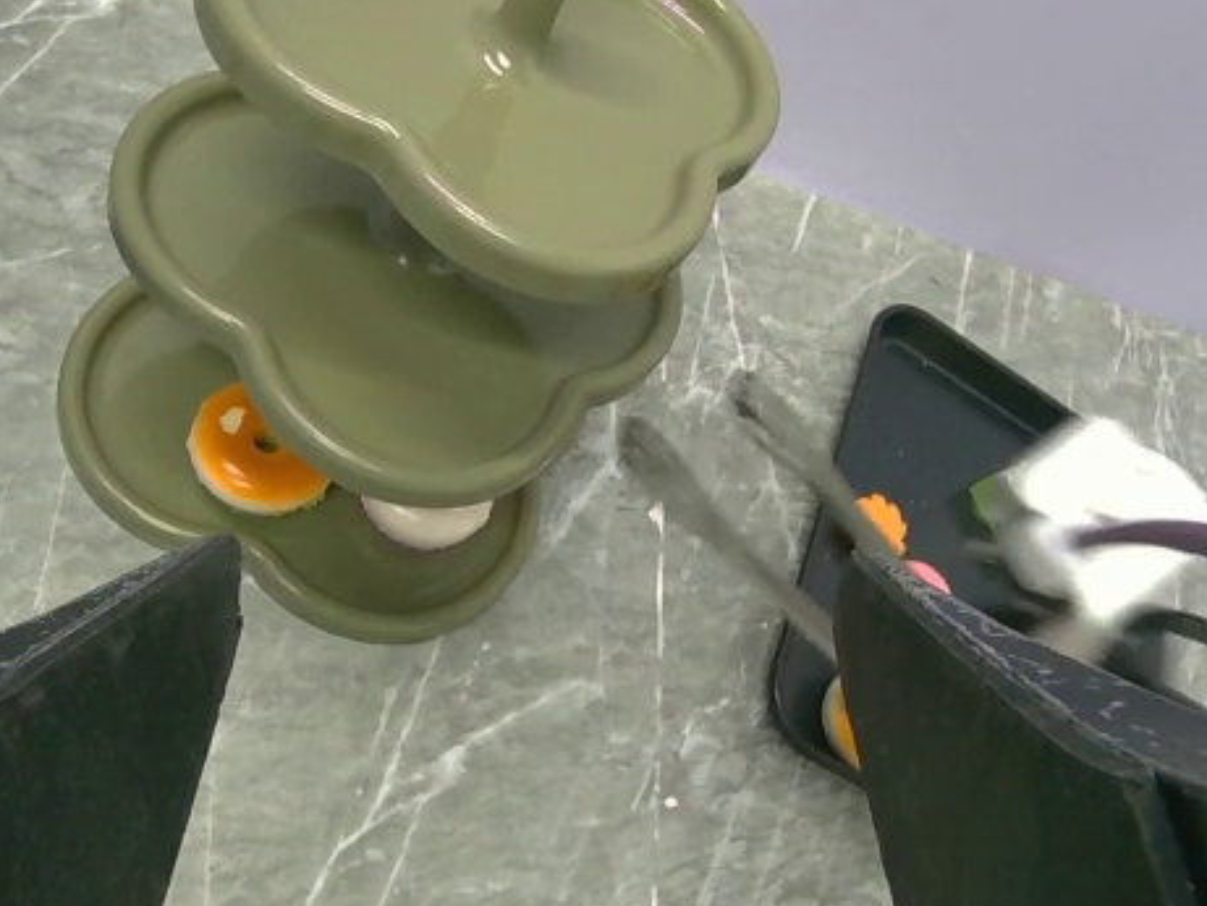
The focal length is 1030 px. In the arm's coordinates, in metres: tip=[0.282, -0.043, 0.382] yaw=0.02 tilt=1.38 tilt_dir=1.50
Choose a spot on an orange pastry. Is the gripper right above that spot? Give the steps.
Orange pastry: at (239, 456)
Spot straight below the gripper: (222, 833)
Error right in the picture ≈ -0.024 m
Error up in the picture ≈ 0.163 m
Picture right, in the arm's axes = (cos(yaw), sin(yaw)) = (cos(0.02), sin(0.02)) = (1.000, 0.020)
Picture up, in the arm's axes = (-sin(yaw), cos(yaw)) = (-0.020, 1.000)
Move = error right × picture right + error up × picture up = -0.024 × (1.000, 0.020) + 0.163 × (-0.020, 1.000) = (-0.027, 0.163) m
Goal = tip + move = (0.282, -0.043) + (-0.027, 0.163) = (0.255, 0.120) m
Length of the move = √((-0.027)² + 0.163²) = 0.165 m
Lined up (within 0.02 m)? 0.165 ≥ 0.02, so no
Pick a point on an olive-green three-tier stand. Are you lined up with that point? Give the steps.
Olive-green three-tier stand: at (430, 202)
Spot straight below the gripper: (222, 833)
Error right in the picture ≈ 0.001 m
Error up in the picture ≈ 0.142 m
Picture right, in the arm's axes = (cos(yaw), sin(yaw)) = (cos(0.02), sin(0.02)) = (1.000, 0.020)
Picture up, in the arm's axes = (-sin(yaw), cos(yaw)) = (-0.020, 1.000)
Move = error right × picture right + error up × picture up = 0.001 × (1.000, 0.020) + 0.142 × (-0.020, 1.000) = (-0.002, 0.142) m
Goal = tip + move = (0.282, -0.043) + (-0.002, 0.142) = (0.280, 0.099) m
Length of the move = √((-0.002)² + 0.142²) = 0.142 m
Lined up (within 0.02 m)? 0.142 ≥ 0.02, so no
